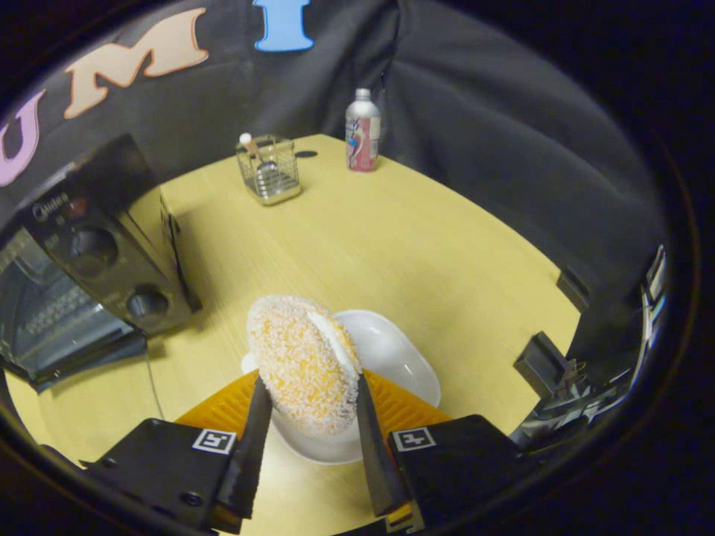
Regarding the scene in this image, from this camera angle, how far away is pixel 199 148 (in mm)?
433

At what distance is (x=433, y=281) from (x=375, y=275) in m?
0.068

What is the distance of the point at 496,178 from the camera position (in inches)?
22.51

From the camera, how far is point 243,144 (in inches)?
8.94

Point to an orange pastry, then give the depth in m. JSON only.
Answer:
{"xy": [301, 362], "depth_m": 0.105}

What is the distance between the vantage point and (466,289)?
0.872 ft

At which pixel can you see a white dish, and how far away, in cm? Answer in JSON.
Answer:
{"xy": [399, 356], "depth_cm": 19.7}

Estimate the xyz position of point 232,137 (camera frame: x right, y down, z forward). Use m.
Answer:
(-0.292, -0.385, 0.470)

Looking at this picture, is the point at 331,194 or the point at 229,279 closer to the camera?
the point at 229,279

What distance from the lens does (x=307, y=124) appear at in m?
0.573

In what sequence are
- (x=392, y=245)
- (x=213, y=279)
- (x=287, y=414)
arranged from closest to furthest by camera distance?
(x=287, y=414) → (x=213, y=279) → (x=392, y=245)

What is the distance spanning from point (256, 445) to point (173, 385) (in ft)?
0.543

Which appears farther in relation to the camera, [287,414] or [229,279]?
[229,279]

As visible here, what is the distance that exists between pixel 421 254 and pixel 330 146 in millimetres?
441

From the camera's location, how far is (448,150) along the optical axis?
0.633 meters

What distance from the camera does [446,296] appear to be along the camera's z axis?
0.257 m

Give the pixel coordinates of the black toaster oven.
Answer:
(86, 275)

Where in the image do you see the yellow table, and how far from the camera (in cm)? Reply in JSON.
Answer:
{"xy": [399, 246], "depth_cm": 30.4}

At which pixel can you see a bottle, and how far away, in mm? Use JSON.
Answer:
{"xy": [363, 131], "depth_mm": 368}

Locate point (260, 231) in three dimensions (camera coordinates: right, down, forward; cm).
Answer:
(-12.9, -5.8, 30.6)

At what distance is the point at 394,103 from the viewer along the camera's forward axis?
2.087 ft

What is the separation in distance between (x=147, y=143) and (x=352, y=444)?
27.53 inches

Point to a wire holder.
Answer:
[269, 170]
